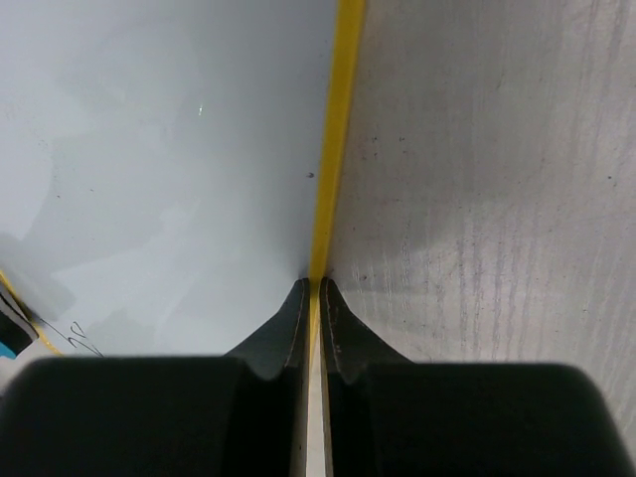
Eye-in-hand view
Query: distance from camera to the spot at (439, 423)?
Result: Approximately 3.1 centimetres.
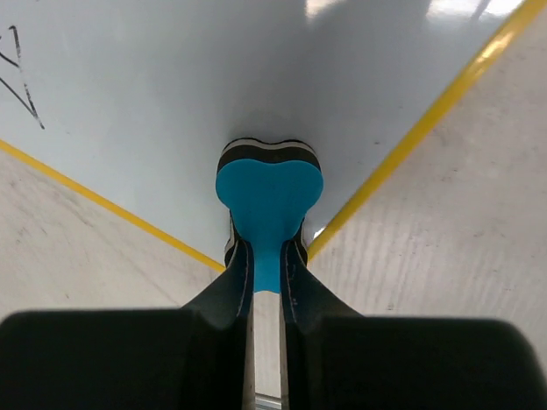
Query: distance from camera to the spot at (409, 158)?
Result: Approximately 13.3 centimetres.
